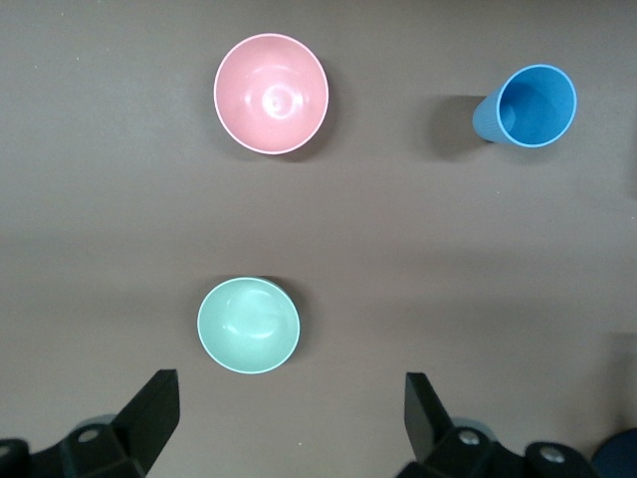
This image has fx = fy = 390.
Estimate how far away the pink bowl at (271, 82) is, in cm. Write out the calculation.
True size ≈ 13.7 cm
Opposite edges: (271, 34), (271, 153)
Apparent size = 153 − 34 = 119 px
Distance from the camera = focal length × true size ÷ apparent size = 390 × 13.7 ÷ 119 = 44.9 cm
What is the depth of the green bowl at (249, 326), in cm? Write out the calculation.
True size ≈ 13.8 cm
Opposite edges: (212, 289), (284, 360)
Apparent size = √((284 − 212)² + (360 − 289)²) = 101 px
Distance from the camera = focal length × true size ÷ apparent size = 390 × 13.8 ÷ 101 = 53.3 cm
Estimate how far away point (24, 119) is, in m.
0.513
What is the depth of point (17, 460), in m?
0.096
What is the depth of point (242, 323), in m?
0.557
